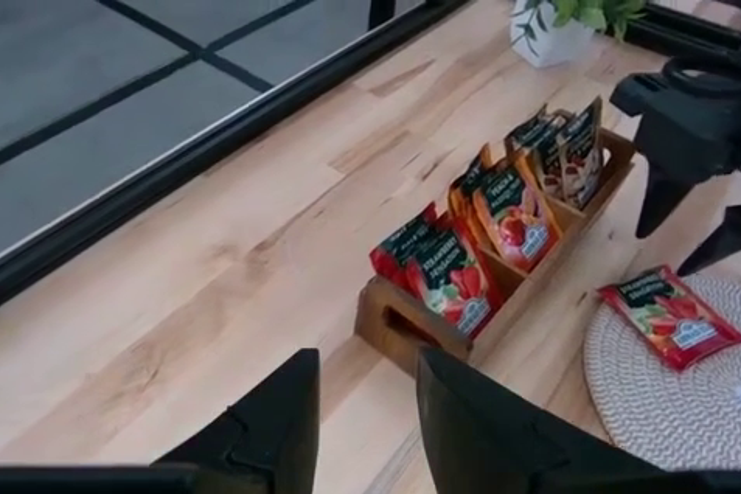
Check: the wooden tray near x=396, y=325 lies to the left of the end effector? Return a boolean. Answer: False
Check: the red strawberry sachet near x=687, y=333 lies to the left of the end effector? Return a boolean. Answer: False
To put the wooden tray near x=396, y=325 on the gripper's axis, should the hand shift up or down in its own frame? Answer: The gripper should go down.
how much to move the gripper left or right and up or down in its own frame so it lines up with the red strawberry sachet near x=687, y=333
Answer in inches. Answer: Move 9.1 in right and 3.5 in down.
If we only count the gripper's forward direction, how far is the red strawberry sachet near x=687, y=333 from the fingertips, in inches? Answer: Still 8.2 in.
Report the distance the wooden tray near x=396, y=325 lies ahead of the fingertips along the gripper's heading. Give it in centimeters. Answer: 18.3 cm.
